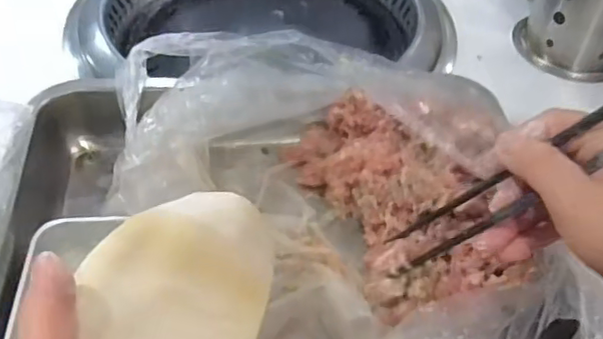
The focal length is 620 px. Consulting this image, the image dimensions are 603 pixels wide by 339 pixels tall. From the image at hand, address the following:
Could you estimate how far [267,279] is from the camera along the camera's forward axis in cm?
31.5

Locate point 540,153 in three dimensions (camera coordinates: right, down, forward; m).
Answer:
(0.120, -0.008, 0.300)

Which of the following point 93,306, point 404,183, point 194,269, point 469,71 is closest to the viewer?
point 93,306

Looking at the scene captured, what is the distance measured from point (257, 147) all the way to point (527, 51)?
298 millimetres

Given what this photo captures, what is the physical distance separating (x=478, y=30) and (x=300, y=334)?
38.7 centimetres

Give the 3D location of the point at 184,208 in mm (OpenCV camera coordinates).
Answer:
(-58, 20, 317)

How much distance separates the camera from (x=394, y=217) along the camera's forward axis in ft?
1.359

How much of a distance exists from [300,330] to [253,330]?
0.321 feet

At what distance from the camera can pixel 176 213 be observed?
1.028 ft

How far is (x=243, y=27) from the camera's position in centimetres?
64.9

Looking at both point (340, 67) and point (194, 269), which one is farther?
point (340, 67)

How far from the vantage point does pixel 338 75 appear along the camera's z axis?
425 millimetres

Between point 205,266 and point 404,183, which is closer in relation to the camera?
point 205,266

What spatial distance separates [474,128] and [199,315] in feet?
0.716

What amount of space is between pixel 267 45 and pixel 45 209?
0.619 feet

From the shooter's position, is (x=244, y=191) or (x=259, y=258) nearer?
(x=259, y=258)

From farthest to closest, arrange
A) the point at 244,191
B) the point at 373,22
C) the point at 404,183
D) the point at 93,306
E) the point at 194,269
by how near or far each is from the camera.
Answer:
1. the point at 373,22
2. the point at 244,191
3. the point at 404,183
4. the point at 194,269
5. the point at 93,306

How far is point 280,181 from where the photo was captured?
474 mm

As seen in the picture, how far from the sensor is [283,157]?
0.494 metres

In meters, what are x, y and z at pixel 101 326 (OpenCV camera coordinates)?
(-0.084, 0.067, 0.270)

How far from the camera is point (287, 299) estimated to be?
1.316ft

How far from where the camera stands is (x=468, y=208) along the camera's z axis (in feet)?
1.217

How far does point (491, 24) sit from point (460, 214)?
0.326 m
